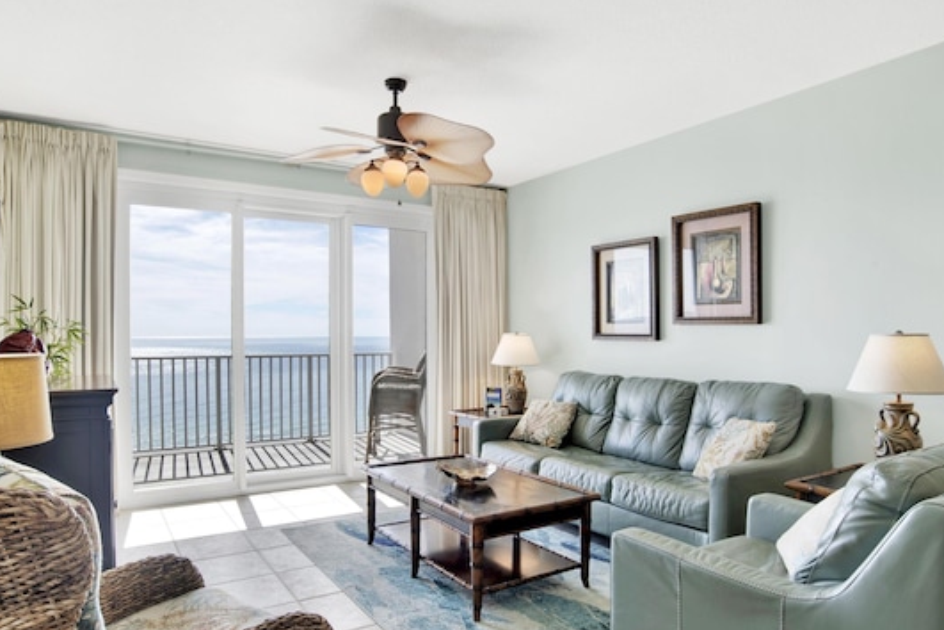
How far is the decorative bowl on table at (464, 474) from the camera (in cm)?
334.6
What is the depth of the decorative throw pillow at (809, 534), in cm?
183.0
